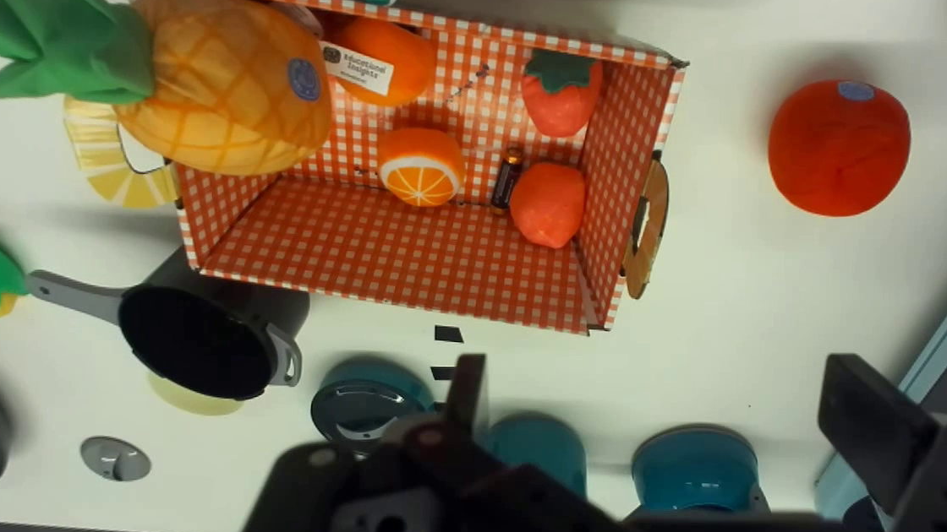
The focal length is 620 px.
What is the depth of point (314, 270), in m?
0.395
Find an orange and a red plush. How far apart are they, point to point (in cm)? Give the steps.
Orange: at (421, 160), depth ≈ 39.0 cm
Red plush: at (842, 133), depth ≈ 34.5 cm
Gap in the image plane ≈ 24.2 cm
Depth gap = 39.0 - 34.5 = 4.5 cm
Total distance = √(gap in the image plane² + depth gap²) = √(24.2² + 4.5²) = 24.6 cm
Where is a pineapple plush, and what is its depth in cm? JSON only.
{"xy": [203, 66], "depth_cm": 25.4}
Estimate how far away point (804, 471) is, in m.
0.645
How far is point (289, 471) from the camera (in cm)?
10.4
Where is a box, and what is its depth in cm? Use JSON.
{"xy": [304, 228], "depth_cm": 41.4}
